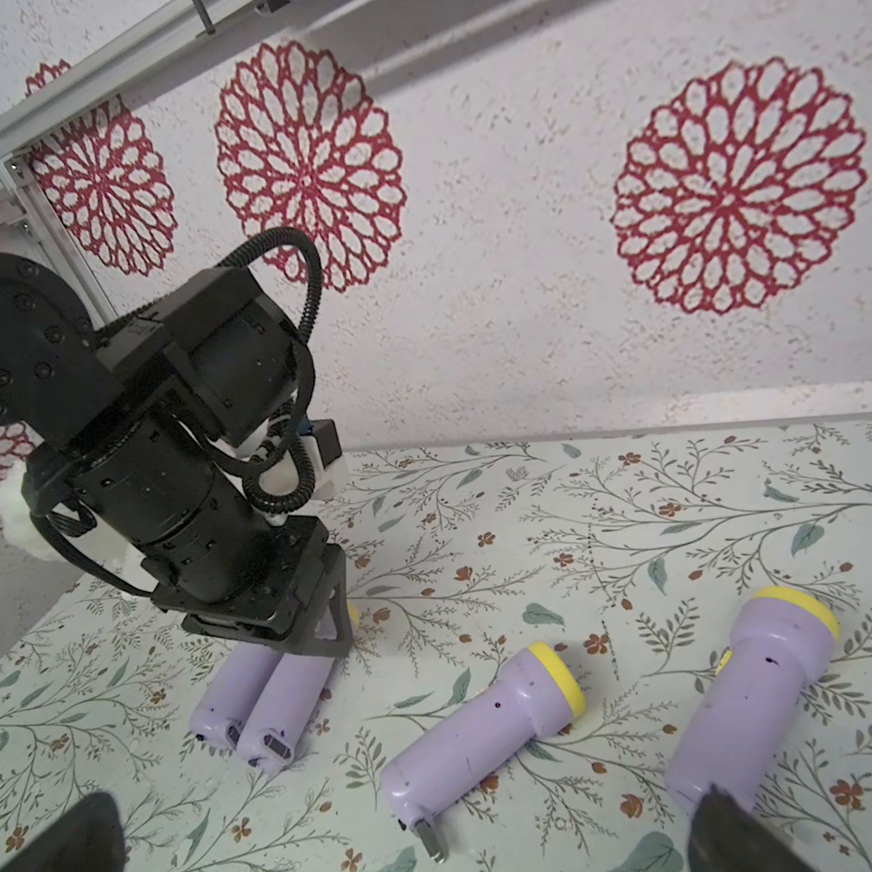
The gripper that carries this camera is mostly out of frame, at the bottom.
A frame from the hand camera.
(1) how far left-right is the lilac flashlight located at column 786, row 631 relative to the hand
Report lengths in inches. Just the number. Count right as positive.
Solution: +7.6
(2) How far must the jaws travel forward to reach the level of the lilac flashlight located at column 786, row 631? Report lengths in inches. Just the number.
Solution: 7.0
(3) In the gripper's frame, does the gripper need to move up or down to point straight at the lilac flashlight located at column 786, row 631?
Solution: down
